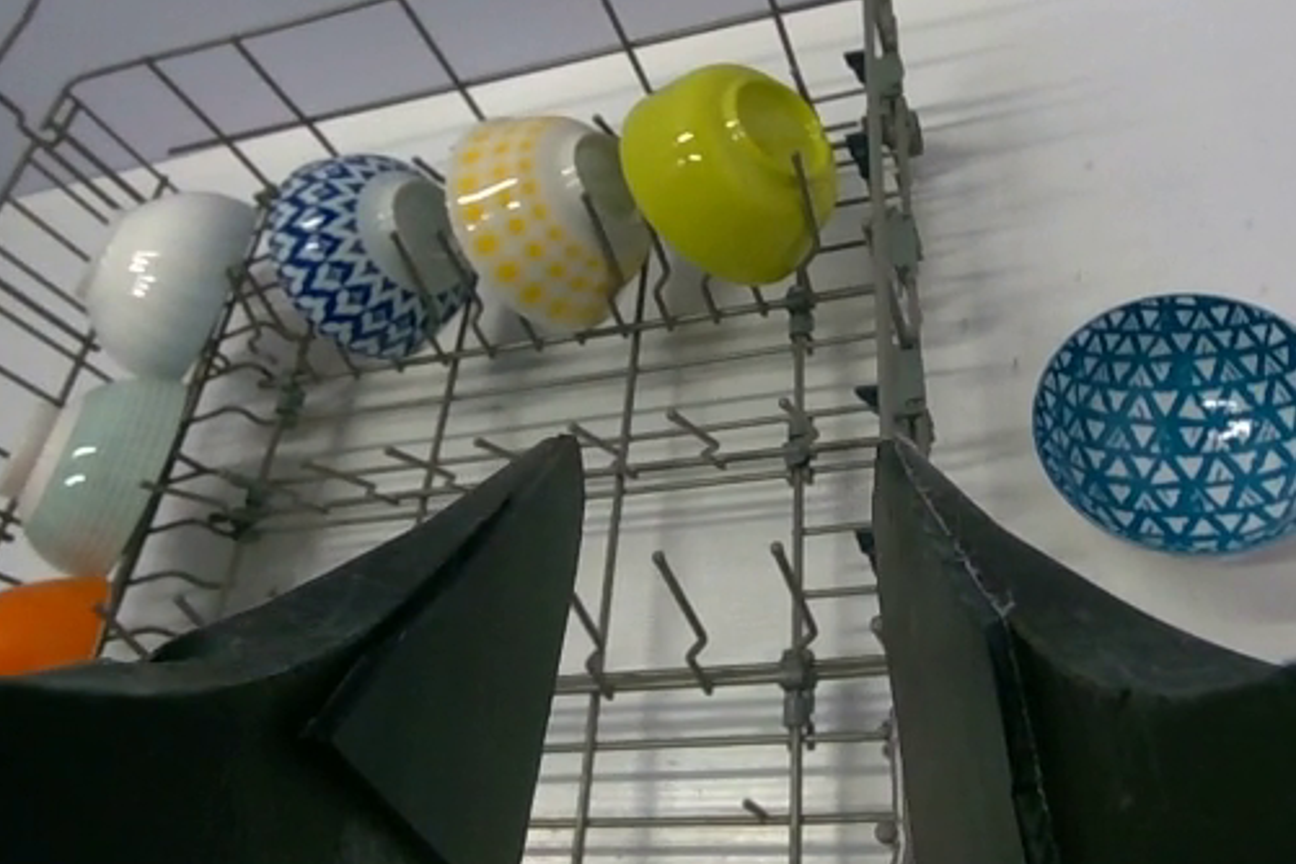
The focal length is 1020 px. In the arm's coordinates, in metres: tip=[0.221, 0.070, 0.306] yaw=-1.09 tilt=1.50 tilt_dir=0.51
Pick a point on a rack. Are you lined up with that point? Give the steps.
Rack: pixel (717, 795)
Where the gripper would land if lowered vertically: (989, 832)
Error right in the image ≈ -0.109 m
Error up in the image ≈ 0.018 m
Image right, in the arm's axes = (cos(yaw), sin(yaw)) = (cos(-1.09), sin(-1.09)) = (0.462, -0.887)
Image up, in the arm's axes = (-sin(yaw), cos(yaw)) = (0.887, 0.462)
Move = error right * image right + error up * image up = -0.109 * (0.462, -0.887) + 0.018 * (0.887, 0.462) = (-0.034, 0.105) m
New position = tip + move = (0.221, 0.070) + (-0.034, 0.105) = (0.187, 0.175) m
Length of the move = sqrt((-0.034)^2 + 0.105^2) = 0.110 m
Lined up (within 0.02 m)? 0.110 >= 0.02, so no
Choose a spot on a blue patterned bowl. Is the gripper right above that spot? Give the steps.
Blue patterned bowl: pixel (1193, 415)
Where the gripper would land if lowered vertically: (989, 832)
Error right in the image ≈ 0.108 m
Error up in the image ≈ 0.162 m
Image right, in the arm's axes = (cos(yaw), sin(yaw)) = (cos(-1.09), sin(-1.09)) = (0.462, -0.887)
Image up, in the arm's axes = (-sin(yaw), cos(yaw)) = (0.887, 0.462)
Move = error right * image right + error up * image up = 0.108 * (0.462, -0.887) + 0.162 * (0.887, 0.462) = (0.194, -0.021) m
New position = tip + move = (0.221, 0.070) + (0.194, -0.021) = (0.415, 0.049) m
Length of the move = sqrt(0.194^2 + (-0.021)^2) = 0.195 m
Lined up (within 0.02 m)? 0.195 >= 0.02, so no
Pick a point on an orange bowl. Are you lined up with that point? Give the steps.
Orange bowl: pixel (40, 627)
Where the gripper would land if lowered vertically: (989, 832)
Error right in the image ≈ -0.390 m
Error up in the image ≈ 0.080 m
Image right, in the arm's axes = (cos(yaw), sin(yaw)) = (cos(-1.09), sin(-1.09)) = (0.462, -0.887)
Image up, in the arm's axes = (-sin(yaw), cos(yaw)) = (0.887, 0.462)
Move = error right * image right + error up * image up = -0.390 * (0.462, -0.887) + 0.080 * (0.887, 0.462) = (-0.109, 0.383) m
New position = tip + move = (0.221, 0.070) + (-0.109, 0.383) = (0.112, 0.453) m
Length of the move = sqrt((-0.109)^2 + 0.383^2) = 0.398 m
Lined up (within 0.02 m)? 0.398 >= 0.02, so no
